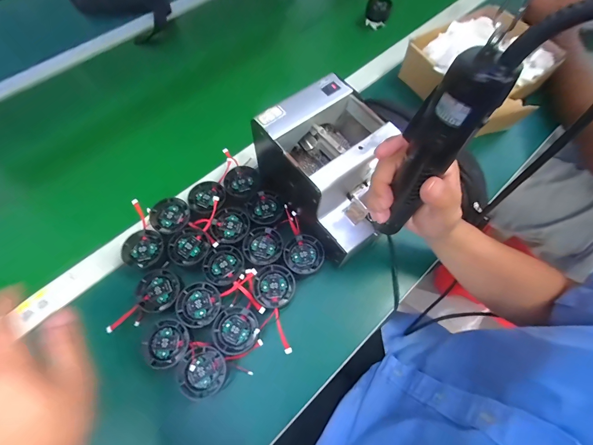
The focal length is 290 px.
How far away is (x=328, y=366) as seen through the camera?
0.417 metres

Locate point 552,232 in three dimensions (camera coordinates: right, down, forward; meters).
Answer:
(0.505, 0.021, 0.562)

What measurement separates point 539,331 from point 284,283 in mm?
273

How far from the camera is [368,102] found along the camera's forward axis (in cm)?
43.3

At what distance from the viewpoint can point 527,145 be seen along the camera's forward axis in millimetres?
568

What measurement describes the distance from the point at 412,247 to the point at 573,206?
1.263ft

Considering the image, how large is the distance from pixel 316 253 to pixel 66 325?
10.58 inches

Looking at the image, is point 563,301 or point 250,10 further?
point 250,10

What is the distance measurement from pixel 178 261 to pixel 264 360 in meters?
0.183

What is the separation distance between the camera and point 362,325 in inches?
17.07

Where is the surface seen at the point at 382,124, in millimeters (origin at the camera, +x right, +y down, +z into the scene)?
(100, -114, 333)

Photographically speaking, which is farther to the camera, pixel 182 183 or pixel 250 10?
pixel 182 183

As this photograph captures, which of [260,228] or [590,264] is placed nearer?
[260,228]

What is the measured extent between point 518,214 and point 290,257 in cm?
51.0

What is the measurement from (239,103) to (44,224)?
4.158 ft

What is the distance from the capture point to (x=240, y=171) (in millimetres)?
426

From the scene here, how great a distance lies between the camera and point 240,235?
1.278ft

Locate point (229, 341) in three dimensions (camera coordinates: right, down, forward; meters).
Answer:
(-0.078, 0.139, 0.333)

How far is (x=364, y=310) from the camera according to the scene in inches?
17.12

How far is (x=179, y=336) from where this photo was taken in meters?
0.336

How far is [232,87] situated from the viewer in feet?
5.912

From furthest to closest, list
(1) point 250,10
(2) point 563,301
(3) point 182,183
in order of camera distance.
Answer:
(3) point 182,183 > (1) point 250,10 > (2) point 563,301

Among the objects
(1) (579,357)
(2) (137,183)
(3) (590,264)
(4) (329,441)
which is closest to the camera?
(1) (579,357)
